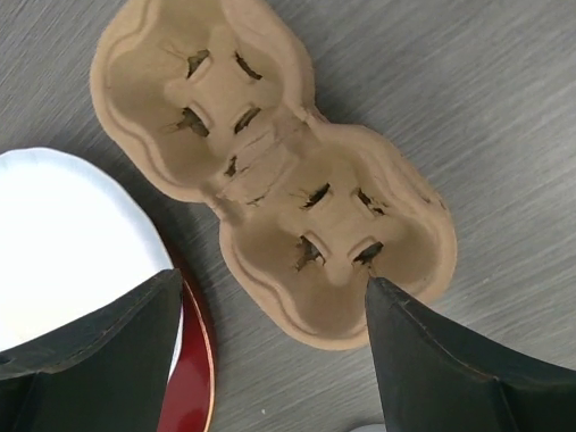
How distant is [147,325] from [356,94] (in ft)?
0.67

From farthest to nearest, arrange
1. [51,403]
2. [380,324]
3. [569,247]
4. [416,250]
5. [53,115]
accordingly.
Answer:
[53,115], [569,247], [416,250], [380,324], [51,403]

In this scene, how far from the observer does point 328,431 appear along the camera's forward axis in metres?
0.32

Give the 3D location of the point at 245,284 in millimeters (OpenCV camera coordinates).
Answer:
(-23, 37, 237)

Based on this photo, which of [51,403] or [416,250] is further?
[416,250]

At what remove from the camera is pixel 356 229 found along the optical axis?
26.0 cm

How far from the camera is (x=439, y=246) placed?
210 millimetres

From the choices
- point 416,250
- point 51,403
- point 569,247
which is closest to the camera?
point 51,403

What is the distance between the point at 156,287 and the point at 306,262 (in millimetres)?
142

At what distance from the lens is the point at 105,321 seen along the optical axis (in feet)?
0.32

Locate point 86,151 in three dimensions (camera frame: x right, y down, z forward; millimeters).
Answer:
(-152, -48, 335)

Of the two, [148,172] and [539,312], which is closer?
[148,172]

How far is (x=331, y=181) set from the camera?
25.7 cm

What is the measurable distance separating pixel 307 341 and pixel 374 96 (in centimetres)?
14.7

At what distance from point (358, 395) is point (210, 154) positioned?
0.634 feet

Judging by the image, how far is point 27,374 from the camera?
0.06 m

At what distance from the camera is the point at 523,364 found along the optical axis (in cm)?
7.7

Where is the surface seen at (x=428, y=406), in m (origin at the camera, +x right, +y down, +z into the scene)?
(0.028, 0.038, 0.088)

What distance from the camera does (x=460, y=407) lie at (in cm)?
7.3

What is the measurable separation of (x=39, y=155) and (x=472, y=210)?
0.915 feet

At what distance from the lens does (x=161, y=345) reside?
12.6 centimetres

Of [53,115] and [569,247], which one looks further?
[53,115]

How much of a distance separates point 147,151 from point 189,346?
155 millimetres
